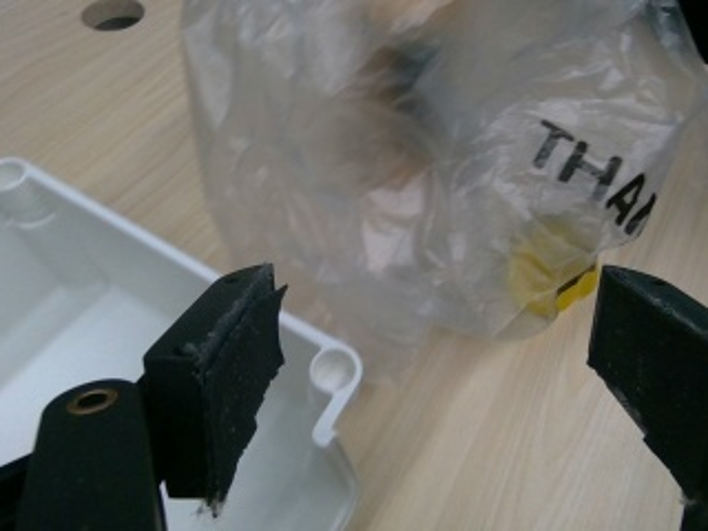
Relative to the camera, the spot at pixel (485, 507) sits at a depth of 224 millimetres.
Relative to the camera, the spot at pixel (74, 324) sits at a depth of 271 millimetres.
Relative to the camera, the white tray at (25, 266) sits at a depth of 257 millimetres.
Relative to the camera, the spot at pixel (359, 501) sits at a depth of 226 millimetres.
Relative to the camera, the spot at pixel (7, 405) sits at a depth of 249 millimetres.
Relative to the camera, the spot at pixel (96, 27) sits at a depth of 428 millimetres.
The spot at pixel (1, 34) appears at a camera distance of 402 millimetres.
